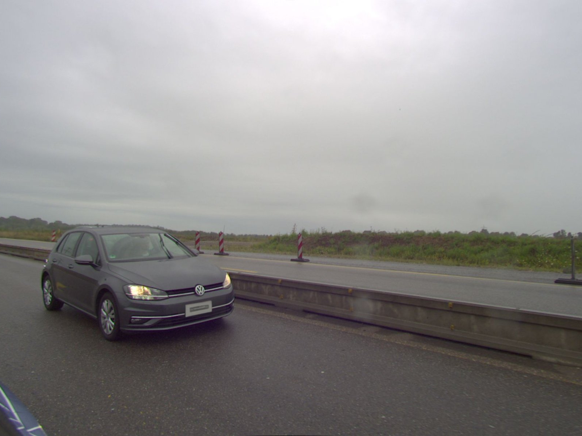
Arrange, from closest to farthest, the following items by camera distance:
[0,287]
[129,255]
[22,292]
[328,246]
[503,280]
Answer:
[129,255], [22,292], [0,287], [503,280], [328,246]

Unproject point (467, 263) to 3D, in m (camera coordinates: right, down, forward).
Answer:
(8.15, 2.04, 16.65)

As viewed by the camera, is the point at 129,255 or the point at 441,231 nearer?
the point at 129,255

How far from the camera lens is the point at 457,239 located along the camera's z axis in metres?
20.4

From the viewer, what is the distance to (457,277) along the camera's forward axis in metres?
10.8

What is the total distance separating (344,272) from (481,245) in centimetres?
1104

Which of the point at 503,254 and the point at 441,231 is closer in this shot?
the point at 503,254

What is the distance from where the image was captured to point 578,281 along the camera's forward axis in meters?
9.57

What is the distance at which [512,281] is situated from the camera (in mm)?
10070

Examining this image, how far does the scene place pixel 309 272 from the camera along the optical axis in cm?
1190

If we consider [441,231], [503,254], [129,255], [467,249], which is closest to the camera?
[129,255]

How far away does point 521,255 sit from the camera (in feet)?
56.5

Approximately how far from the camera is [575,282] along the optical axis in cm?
959

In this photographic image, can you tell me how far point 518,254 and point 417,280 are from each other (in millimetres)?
10514

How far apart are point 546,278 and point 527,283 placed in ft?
3.98

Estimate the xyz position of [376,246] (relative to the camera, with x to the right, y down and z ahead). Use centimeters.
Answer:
(539, 171, 2275)

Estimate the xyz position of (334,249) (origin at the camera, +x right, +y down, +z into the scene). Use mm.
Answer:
(2887, 2048, 23978)

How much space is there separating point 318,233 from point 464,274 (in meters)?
18.2

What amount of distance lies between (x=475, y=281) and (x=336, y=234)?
16.7m

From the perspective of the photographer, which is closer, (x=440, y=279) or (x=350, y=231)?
(x=440, y=279)

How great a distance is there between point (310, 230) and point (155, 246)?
77.1ft

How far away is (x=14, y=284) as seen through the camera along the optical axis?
9.57m

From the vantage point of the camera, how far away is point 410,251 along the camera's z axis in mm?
20832
